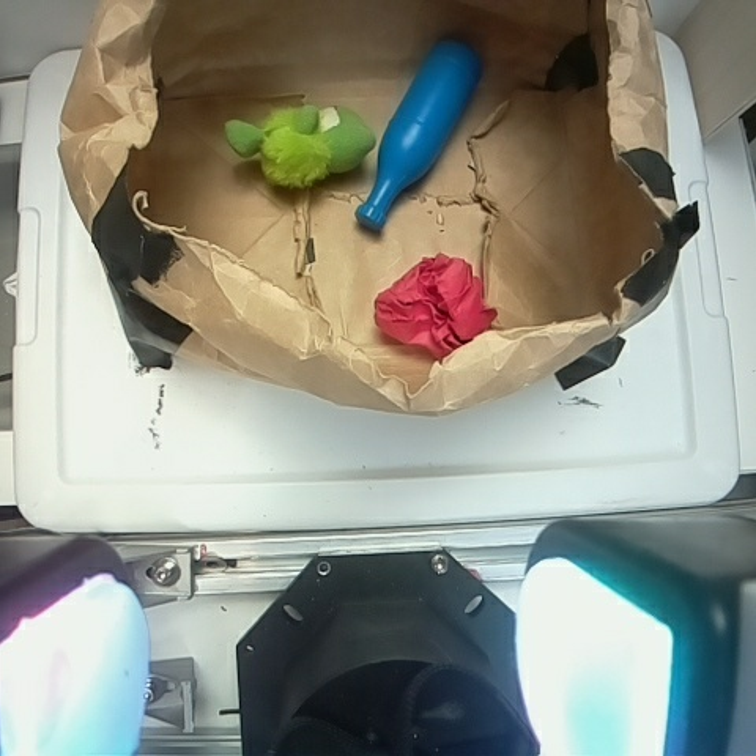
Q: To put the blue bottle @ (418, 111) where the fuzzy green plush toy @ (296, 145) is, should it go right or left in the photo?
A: Left.
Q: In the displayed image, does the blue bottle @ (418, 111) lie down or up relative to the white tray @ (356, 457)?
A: Up.
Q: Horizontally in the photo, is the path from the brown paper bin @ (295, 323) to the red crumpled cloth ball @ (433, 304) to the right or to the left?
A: Right.
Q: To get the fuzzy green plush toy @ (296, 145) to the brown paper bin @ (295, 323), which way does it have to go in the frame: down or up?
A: Down.
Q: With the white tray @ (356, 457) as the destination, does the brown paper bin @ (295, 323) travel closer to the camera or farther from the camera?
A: Farther.
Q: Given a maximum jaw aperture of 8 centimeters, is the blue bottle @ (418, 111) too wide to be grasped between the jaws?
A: No.
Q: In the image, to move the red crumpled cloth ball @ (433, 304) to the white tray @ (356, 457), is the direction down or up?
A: Down.
